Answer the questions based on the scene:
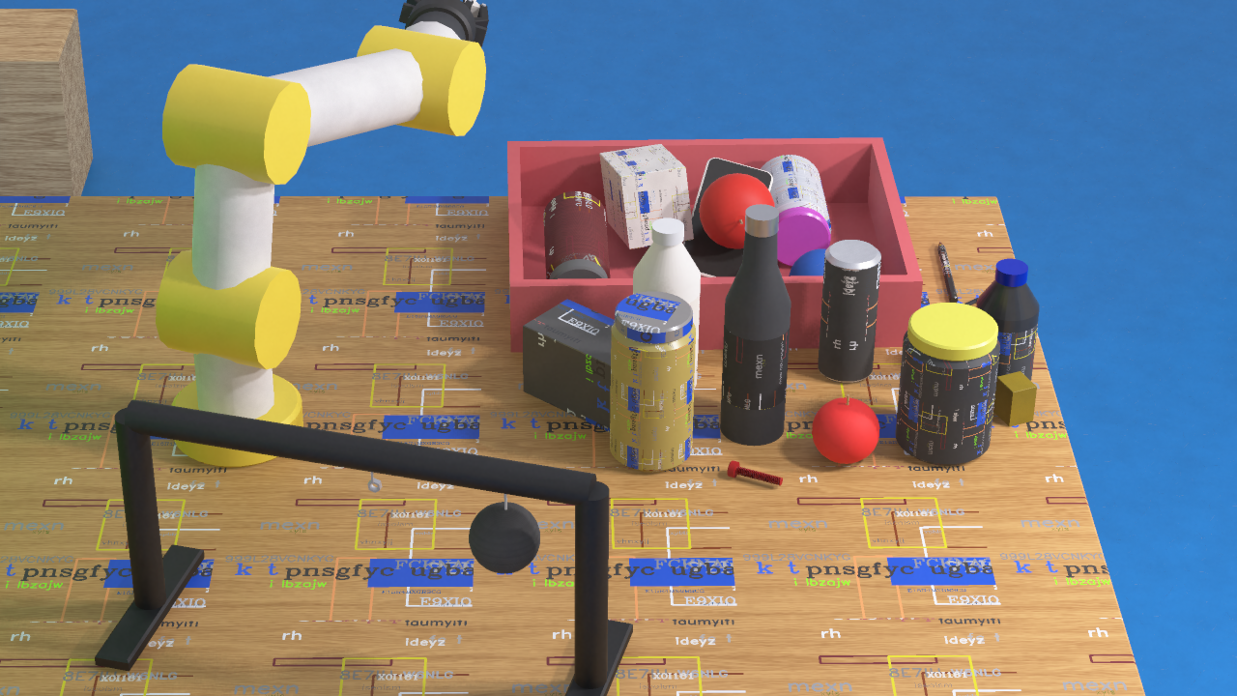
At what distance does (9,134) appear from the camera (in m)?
4.057

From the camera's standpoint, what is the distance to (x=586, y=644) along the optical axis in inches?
81.73

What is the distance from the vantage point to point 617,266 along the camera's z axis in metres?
2.687

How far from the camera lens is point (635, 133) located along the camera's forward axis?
173.06 inches

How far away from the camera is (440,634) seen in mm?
2176

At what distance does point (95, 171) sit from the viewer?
426.0cm

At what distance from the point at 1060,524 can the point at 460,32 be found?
2.510 feet

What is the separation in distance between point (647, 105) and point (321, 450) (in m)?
2.506

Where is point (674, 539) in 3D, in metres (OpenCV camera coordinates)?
(0.049, 0.169, 2.292)

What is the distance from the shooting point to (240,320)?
2.299 metres

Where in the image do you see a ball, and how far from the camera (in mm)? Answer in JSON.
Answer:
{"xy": [504, 537], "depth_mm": 2030}

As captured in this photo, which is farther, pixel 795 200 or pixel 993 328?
pixel 795 200

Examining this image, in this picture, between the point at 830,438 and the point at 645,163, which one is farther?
the point at 645,163

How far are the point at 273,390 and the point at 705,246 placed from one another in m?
0.491

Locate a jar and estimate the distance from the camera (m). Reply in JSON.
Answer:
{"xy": [576, 237], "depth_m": 2.556}

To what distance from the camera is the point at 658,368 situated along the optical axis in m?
2.312

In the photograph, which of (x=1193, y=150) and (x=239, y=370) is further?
(x=1193, y=150)

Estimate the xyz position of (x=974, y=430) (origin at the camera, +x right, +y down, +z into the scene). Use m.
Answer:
(0.324, 0.075, 2.374)

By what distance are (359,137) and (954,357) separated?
2.201 m
